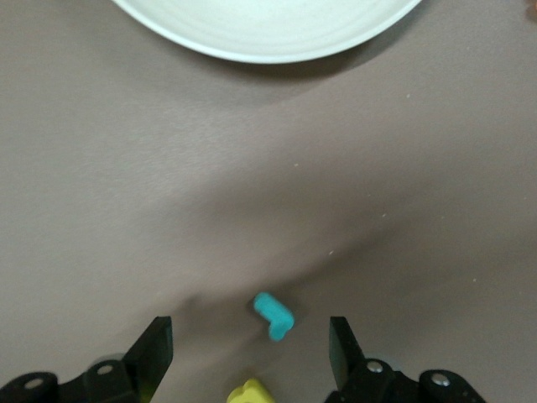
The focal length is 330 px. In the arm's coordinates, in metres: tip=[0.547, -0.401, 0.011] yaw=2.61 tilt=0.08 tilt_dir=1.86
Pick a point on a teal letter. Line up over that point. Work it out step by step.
Teal letter: at (273, 315)
Where the gripper would land: (250, 308)
Gap right in the picture ≈ 0.012 m
Gap up in the picture ≈ -0.001 m
Picture right, in the arm's axes = (cos(yaw), sin(yaw)) = (cos(2.61), sin(2.61)) = (-0.862, 0.507)
Picture up, in the arm's axes = (-sin(yaw), cos(yaw)) = (-0.507, -0.862)
Move = gap right × picture right + gap up × picture up = 0.012 × (-0.862, 0.507) + (-0.001) × (-0.507, -0.862) = (-0.010, 0.007) m
Target = tip + move = (0.547, -0.401) + (-0.010, 0.007) = (0.537, -0.394) m
Distance to move = √((-0.010)² + 0.007²) = 0.012 m
Lined up already (within 0.02 m)? 0.012 < 0.02, so yes
